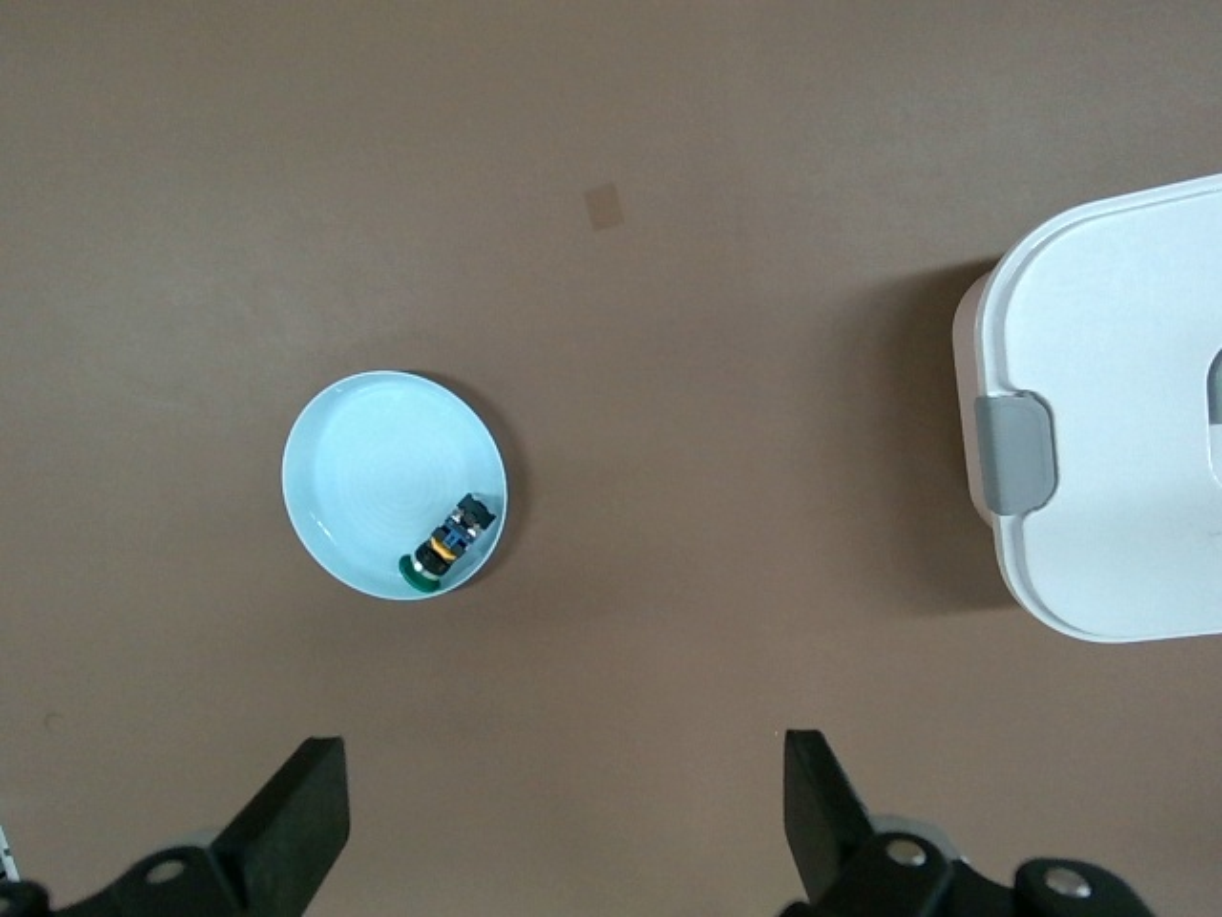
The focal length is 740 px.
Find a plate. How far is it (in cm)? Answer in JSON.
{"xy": [384, 453], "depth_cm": 59.2}
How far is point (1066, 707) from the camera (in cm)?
56.8
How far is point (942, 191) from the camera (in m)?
0.508
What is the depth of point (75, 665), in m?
0.671
